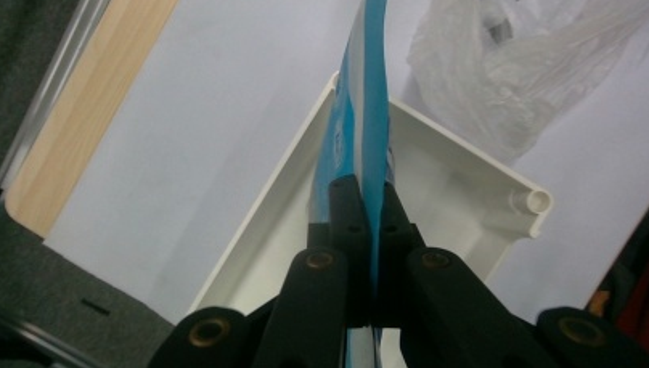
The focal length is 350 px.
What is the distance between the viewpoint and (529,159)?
0.34 meters

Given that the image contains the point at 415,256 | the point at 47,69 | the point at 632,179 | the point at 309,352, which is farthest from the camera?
the point at 47,69

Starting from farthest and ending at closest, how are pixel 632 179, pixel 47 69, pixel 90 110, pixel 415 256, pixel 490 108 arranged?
pixel 47 69 → pixel 90 110 → pixel 632 179 → pixel 490 108 → pixel 415 256

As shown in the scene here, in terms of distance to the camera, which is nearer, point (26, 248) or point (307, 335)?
point (307, 335)

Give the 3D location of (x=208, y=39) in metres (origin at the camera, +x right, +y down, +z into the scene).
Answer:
(-0.118, -0.147, 0.351)

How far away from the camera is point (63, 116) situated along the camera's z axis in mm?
382

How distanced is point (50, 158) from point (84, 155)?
1.78 inches

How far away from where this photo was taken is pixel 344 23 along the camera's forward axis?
1.119 feet

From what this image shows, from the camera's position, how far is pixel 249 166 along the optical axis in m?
0.35

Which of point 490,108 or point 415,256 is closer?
point 415,256

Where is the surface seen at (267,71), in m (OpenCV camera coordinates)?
(-0.057, -0.113, 0.348)

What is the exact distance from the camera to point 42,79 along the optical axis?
42.15 inches

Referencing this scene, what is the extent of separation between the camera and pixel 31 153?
39.1cm

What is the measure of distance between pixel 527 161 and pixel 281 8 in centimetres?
28.4

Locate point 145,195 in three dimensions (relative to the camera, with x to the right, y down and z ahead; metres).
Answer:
(-0.187, 0.012, 0.363)

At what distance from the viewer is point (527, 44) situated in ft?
1.04

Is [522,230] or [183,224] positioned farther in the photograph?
[183,224]

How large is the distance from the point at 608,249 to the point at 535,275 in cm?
7.2

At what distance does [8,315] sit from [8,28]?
0.92m

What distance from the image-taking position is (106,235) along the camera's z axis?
1.209 feet

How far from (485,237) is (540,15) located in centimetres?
21.5

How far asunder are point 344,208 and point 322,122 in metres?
0.21

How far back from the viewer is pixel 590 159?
0.33 m
